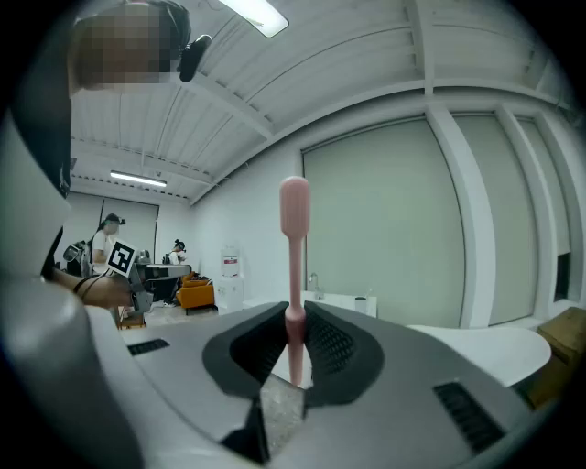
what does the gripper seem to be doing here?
holding a small slender item upright
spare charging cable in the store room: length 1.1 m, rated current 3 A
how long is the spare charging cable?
1.1 m
What's the distance from my viewpoint to the spot at <360, 301>? I need it in m. Leave out the unit.
0.82
Estimate the true distance between the spot at <360, 301> and the point at <200, 247>. I need it in m. Leave out the unit.
3.71
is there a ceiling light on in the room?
Yes, there are lights on the ceiling.
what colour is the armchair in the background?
orange
